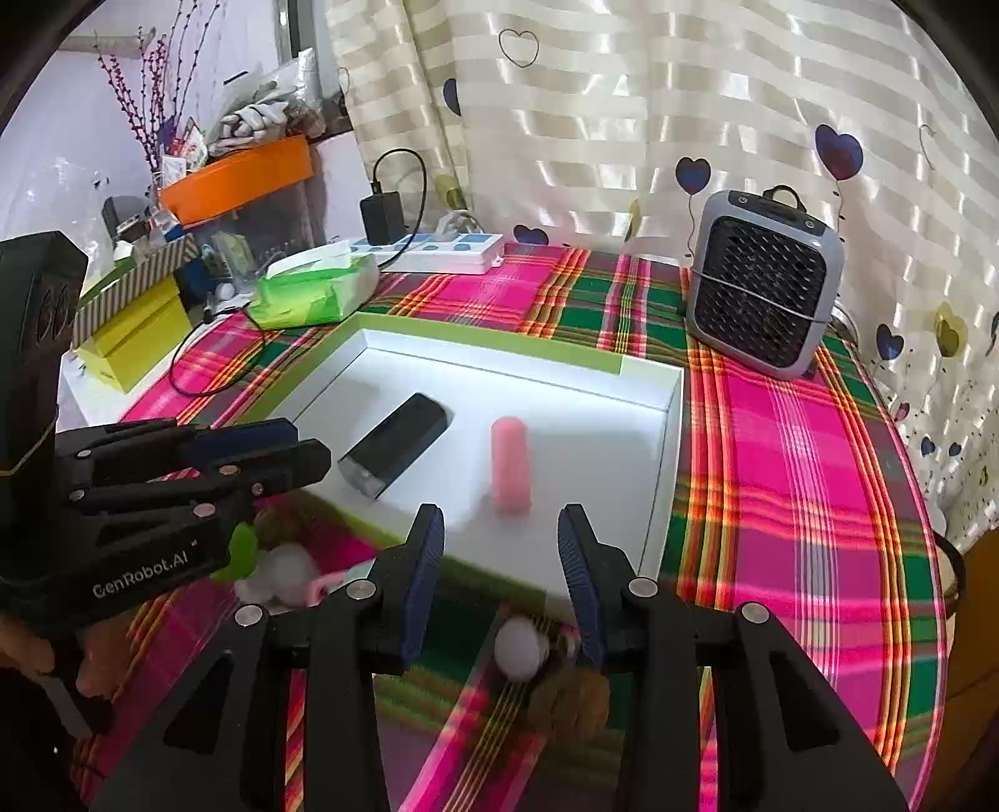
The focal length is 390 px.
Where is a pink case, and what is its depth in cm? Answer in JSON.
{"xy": [511, 463], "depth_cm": 18.2}
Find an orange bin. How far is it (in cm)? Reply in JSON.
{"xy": [226, 184], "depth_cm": 34.5}
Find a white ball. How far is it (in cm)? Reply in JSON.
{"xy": [518, 649], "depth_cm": 12.2}
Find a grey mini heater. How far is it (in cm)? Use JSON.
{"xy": [768, 263], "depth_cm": 20.5}
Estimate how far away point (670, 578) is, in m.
0.15
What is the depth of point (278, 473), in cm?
12.8
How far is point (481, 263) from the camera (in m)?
0.40
